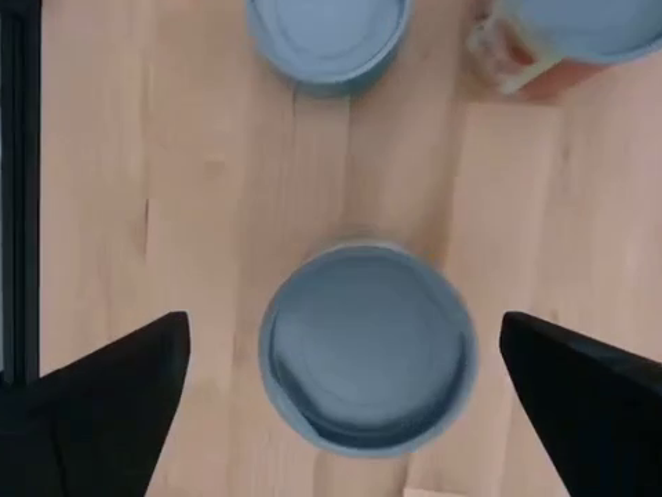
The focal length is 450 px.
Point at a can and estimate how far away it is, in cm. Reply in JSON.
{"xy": [541, 42], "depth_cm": 14.2}
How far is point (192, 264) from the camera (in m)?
0.218
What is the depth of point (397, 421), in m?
0.133
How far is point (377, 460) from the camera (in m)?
0.224
